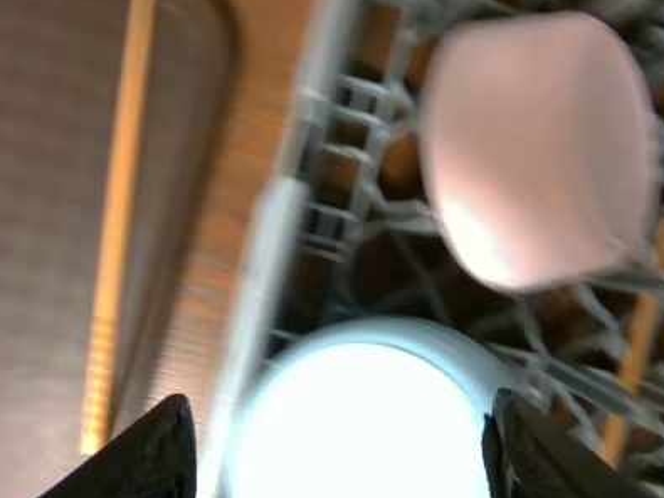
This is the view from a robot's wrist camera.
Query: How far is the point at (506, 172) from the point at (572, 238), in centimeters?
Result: Approx. 3.3 centimeters
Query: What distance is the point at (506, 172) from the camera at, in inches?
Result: Approx. 7.5 inches
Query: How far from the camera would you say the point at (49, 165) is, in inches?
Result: Approx. 10.9 inches
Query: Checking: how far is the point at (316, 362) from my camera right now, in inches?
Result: Approx. 7.5 inches
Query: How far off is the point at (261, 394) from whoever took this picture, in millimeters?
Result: Approx. 194 millimeters
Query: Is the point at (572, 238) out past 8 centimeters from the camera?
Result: Yep
